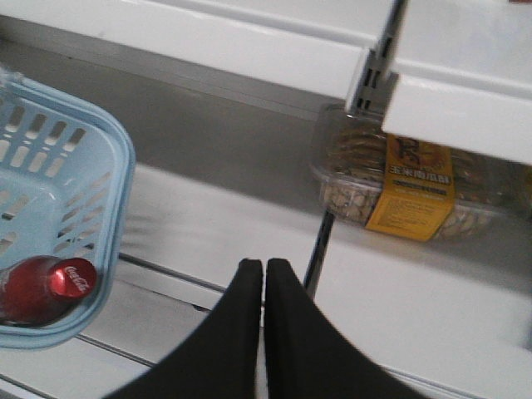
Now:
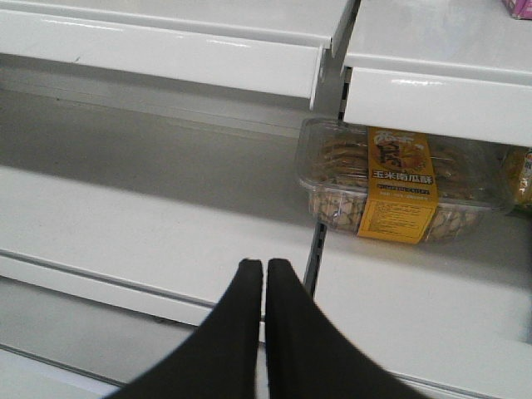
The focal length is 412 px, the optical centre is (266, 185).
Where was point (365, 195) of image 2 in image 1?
[379, 190]
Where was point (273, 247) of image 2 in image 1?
[279, 233]
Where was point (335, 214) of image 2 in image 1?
[345, 204]
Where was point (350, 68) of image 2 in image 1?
[396, 75]
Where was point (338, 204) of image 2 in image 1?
[350, 195]
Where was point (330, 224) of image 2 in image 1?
[339, 214]
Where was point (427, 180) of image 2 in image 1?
[445, 180]
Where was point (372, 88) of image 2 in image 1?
[417, 98]
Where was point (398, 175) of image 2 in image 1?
[416, 173]
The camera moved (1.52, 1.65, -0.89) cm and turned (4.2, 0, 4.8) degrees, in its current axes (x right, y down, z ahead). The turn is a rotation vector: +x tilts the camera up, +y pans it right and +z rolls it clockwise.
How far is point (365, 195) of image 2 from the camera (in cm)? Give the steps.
Same point in image 1: (379, 190)
Lens distortion: small
Without the rotation = (379, 190) rotated by (-4.2, 0, -4.8) degrees = (381, 211)
Disparity in x = 381 - 365 = 16 px
Pixels from centre = 381 - 266 = 115 px
Depth = (focal length * move right - pixels from centre * move ahead) / disparity = (412 * 1.52 - 115 * (-0.89)) / 16 = (626.24 - (-102.35)) / 16 = 728.59 / 16 = 45.5 cm
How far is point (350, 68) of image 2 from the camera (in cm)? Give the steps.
Same point in image 1: (396, 75)
Lens distortion: small
Without the rotation = (396, 75) rotated by (-4.2, 0, -4.8) degrees = (385, 97)
Disparity in x = 385 - 350 = 35 px
Pixels from centre = 385 - 266 = 119 px
Depth = (focal length * move right - pixels from centre * move ahead) / disparity = (412 * 1.52 - 119 * (-0.89)) / 35 = (626.24 - (-105.91)) / 35 = 732.15 / 35 = 20.9 cm
